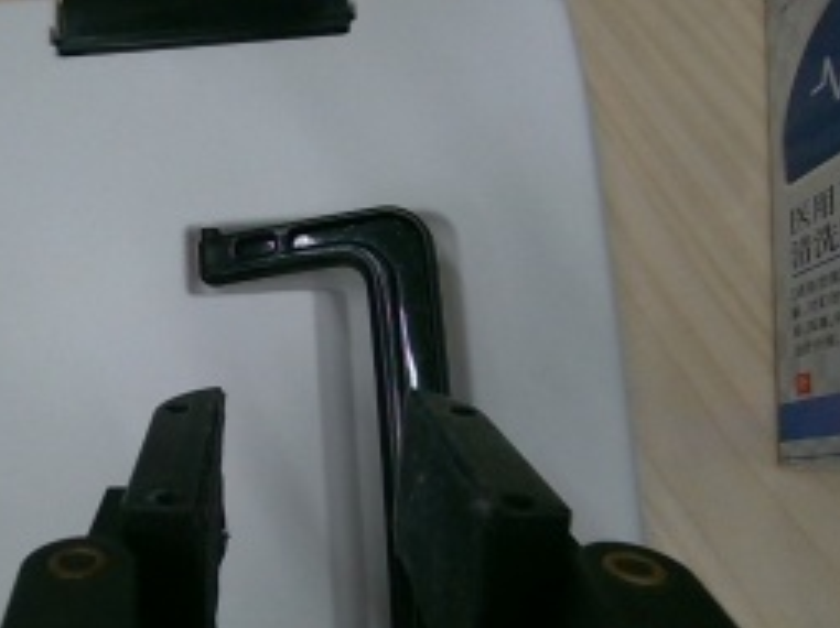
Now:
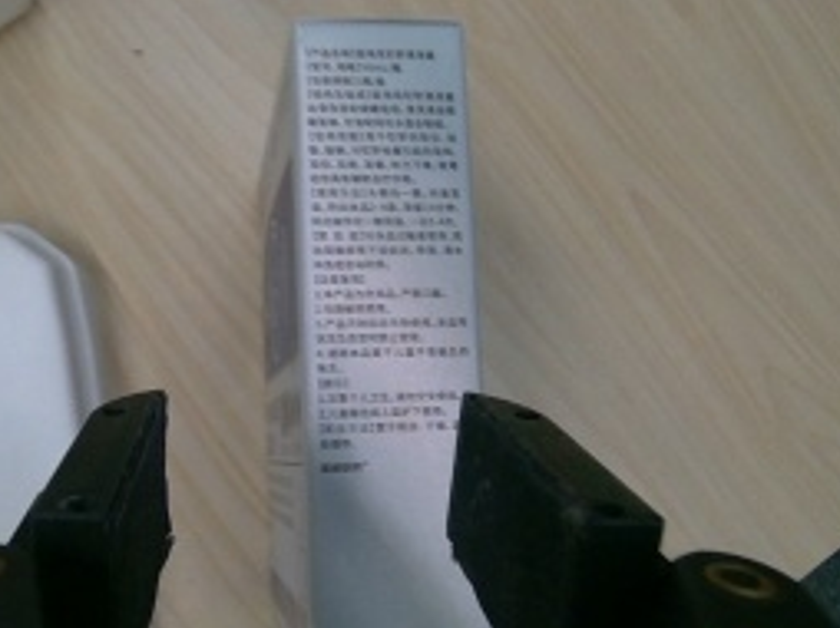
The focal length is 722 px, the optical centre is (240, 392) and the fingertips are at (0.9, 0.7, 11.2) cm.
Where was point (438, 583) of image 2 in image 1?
out of view
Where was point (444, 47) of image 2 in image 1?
out of view
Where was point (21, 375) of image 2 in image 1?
[531, 119]
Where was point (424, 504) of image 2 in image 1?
out of view
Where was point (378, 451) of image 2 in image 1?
out of view
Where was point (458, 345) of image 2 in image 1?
out of view
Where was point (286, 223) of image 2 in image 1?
out of view
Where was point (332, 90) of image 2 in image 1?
out of view
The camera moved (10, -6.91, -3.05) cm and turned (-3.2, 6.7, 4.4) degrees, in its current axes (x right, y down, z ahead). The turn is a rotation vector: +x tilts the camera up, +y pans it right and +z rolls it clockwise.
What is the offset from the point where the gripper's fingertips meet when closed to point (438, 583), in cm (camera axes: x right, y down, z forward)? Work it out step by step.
Same point in image 1: out of view, so can't triangulate
Depth by eye: about 13.7 cm
Right of the camera = (x - centre x) * depth / focal length = (438 - 240) * 13.7 / 722 = 3.8 cm
Down from the camera = (y - centre y) * depth / focal length = (583 - 392) * 13.7 / 722 = 3.6 cm
Offset = (right, down, depth) - fingertips = (3.8, 3.6, 13.7) - (0.9, 0.7, 11.2) = (2.9, 2.9, 2.5) cm
Between the fingers? no
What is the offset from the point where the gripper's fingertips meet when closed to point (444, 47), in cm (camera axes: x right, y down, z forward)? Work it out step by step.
Same point in image 1: out of view, so can't triangulate
Depth by eye: about 14.6 cm
Right of the camera = (x - centre x) * depth / focal length = (444 - 240) * 14.6 / 722 = 4.1 cm
Down from the camera = (y - centre y) * depth / focal length = (47 - 392) * 14.6 / 722 = -7.0 cm
Offset = (right, down, depth) - fingertips = (4.1, -7.0, 14.6) - (0.9, 0.7, 11.2) = (3.2, -7.7, 3.4) cm
Between the fingers? no
